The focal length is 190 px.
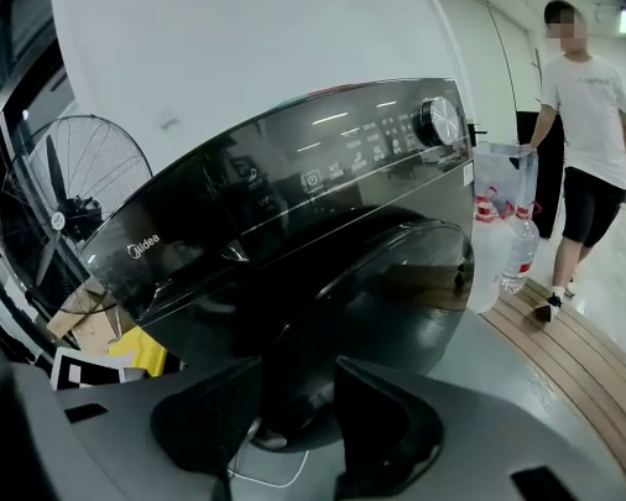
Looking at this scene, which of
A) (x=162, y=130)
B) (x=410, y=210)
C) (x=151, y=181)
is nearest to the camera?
(x=151, y=181)

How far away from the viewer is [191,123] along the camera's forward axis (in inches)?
25.13

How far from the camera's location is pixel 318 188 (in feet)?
0.600

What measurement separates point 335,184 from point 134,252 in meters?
0.227

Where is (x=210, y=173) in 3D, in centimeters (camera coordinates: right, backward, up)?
(-9.1, -15.0, 7.1)

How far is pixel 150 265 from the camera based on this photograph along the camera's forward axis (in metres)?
0.161

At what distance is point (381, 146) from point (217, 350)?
34.1cm

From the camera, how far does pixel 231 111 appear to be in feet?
2.233

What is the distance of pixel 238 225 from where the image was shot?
174 mm

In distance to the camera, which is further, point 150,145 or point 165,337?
point 150,145

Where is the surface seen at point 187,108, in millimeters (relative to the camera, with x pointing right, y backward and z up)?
(-525, -606, 633)

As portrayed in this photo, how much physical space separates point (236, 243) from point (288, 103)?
0.471 feet

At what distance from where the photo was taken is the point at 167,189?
14.2cm

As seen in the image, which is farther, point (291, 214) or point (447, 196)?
point (447, 196)

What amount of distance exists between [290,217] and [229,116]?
0.821 meters

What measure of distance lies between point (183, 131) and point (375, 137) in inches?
34.42

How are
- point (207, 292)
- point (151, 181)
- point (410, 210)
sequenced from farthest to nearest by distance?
point (410, 210)
point (207, 292)
point (151, 181)

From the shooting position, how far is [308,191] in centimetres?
18.1

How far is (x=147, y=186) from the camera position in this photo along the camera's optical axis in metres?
0.135

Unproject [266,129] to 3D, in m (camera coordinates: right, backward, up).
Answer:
(-0.040, -0.151, 0.110)

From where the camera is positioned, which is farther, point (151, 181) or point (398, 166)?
point (398, 166)

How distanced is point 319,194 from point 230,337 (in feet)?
0.709

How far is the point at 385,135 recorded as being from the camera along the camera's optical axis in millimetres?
185
